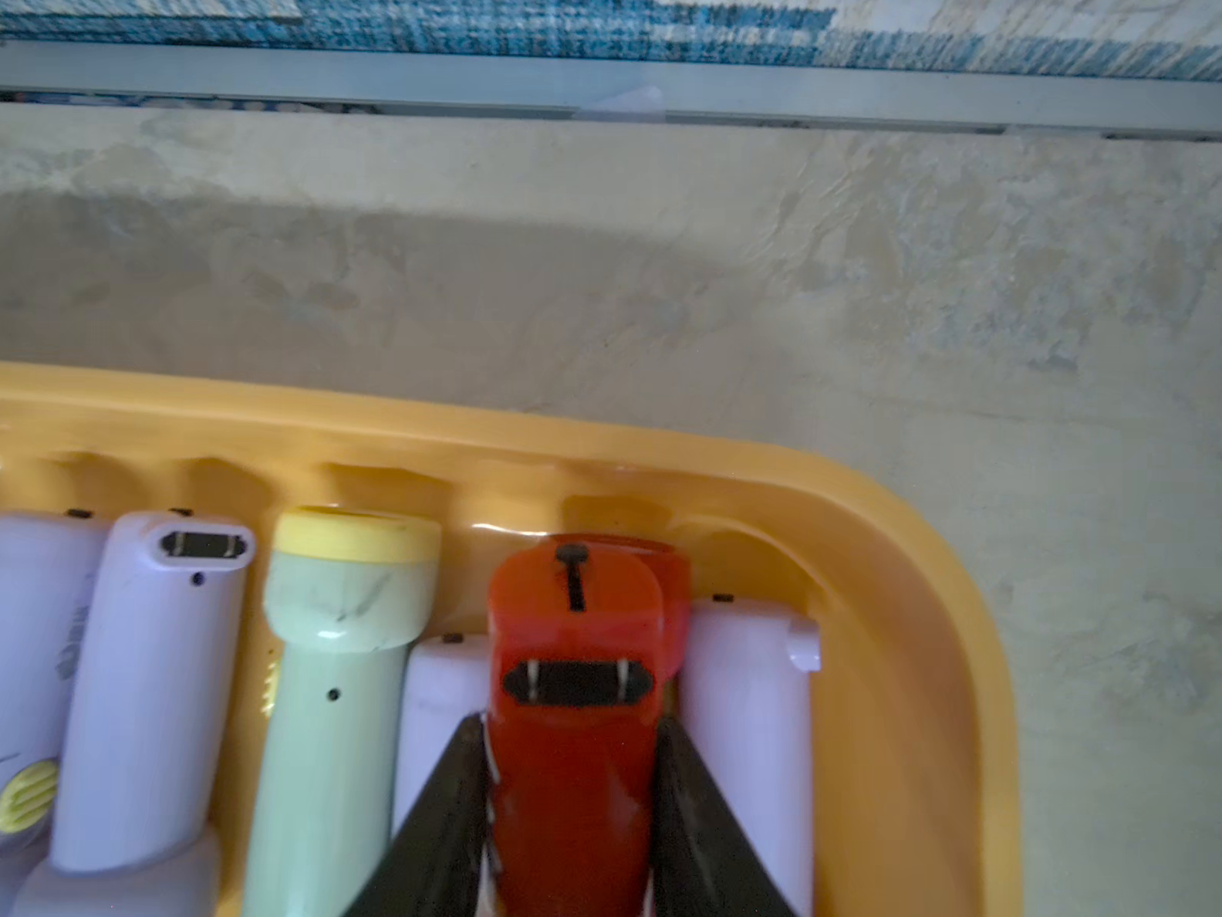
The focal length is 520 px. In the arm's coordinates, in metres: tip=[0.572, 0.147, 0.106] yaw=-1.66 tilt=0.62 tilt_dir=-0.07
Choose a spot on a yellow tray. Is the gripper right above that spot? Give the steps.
Yellow tray: pixel (889, 834)
Going straight down, the gripper lands at: (572, 755)
Offset right in the image ≈ 0.079 m
Offset up in the image ≈ -0.031 m
Image right, in the arm's axes = (cos(yaw), sin(yaw)) = (cos(-1.66), sin(-1.66)) = (-0.089, -0.996)
Image up, in the arm's axes = (-sin(yaw), cos(yaw)) = (0.996, -0.089)
Move = offset right · image right + offset up · image up = 0.079 · (-0.089, -0.996) + (-0.031) · (0.996, -0.089) = (-0.038, -0.076) m
New position = tip + move = (0.572, 0.147) + (-0.038, -0.076) = (0.534, 0.071) m
Distance to move = √((-0.038)² + (-0.076)²) = 0.085 m
Lined up (within 0.02 m)? 0.085 ≥ 0.02, so no
